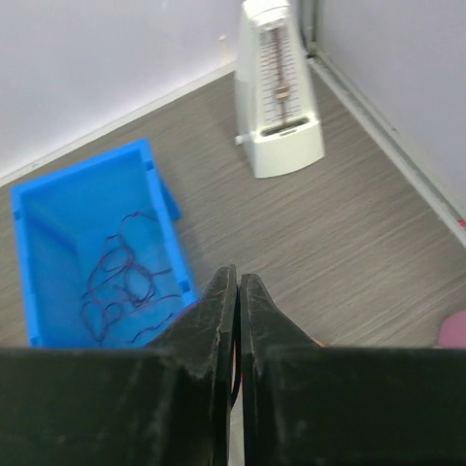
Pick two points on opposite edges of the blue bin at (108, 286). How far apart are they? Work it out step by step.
True span ~ 15.1 cm
Opposite edges: (19, 265), (176, 236)
Apparent span = sqrt((176 - 19)**2 + (265 - 236)**2) = 160 px
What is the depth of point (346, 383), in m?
0.033
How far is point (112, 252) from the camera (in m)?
0.507
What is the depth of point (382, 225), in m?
0.485
